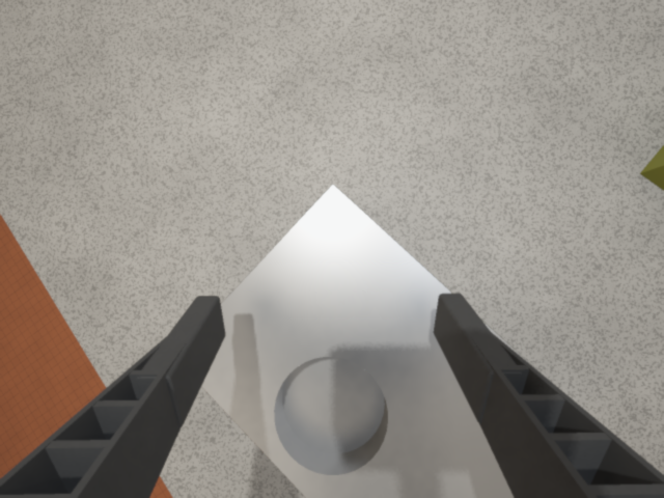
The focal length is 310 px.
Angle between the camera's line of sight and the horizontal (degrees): 84 deg
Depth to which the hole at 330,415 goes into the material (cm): 1.7 centimeters
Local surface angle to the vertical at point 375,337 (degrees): 90 deg
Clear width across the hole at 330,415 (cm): 5.3 centimeters
